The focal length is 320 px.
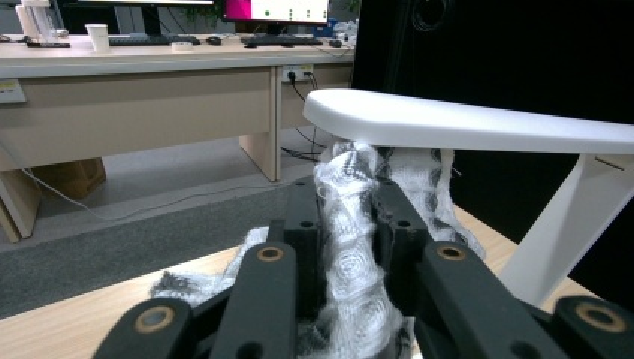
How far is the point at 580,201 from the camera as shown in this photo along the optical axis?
0.785 feet

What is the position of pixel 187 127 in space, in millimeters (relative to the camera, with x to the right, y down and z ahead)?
(-594, -238, 1503)

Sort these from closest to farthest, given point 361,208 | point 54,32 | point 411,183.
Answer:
point 361,208, point 411,183, point 54,32

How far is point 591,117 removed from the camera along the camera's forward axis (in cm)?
91.5

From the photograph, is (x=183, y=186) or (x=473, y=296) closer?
(x=473, y=296)

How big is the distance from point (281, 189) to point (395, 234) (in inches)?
70.45

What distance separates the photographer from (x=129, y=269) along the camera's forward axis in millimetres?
1270

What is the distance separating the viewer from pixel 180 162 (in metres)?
2.049

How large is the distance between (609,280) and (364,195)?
1.206m

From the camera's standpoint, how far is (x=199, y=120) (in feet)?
4.958

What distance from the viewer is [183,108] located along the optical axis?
1444mm

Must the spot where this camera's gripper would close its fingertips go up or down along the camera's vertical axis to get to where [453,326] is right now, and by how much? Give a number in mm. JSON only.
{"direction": "down", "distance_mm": 19}

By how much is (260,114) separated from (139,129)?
1.845ft

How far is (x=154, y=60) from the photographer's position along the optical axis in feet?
4.177

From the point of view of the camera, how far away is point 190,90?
142.4cm

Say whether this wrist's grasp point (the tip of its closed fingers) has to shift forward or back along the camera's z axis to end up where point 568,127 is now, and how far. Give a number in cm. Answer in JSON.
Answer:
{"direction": "forward", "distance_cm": 4.5}

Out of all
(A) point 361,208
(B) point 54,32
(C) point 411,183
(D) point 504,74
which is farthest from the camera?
(B) point 54,32

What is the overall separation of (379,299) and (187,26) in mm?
4573

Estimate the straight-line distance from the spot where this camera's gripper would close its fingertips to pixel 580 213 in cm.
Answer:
22.7

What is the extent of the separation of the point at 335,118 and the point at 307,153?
2.140 m

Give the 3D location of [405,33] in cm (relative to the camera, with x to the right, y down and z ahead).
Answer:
(38.0, -60.9, 134.9)

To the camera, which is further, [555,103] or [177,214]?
[177,214]

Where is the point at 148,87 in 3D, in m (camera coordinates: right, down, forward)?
(-0.690, -0.380, 1.334)

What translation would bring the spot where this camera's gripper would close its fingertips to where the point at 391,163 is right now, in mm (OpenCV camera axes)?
(17, -12, 6)

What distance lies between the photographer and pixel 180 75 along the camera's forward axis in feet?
4.499

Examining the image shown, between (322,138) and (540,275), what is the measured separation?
6.779 feet
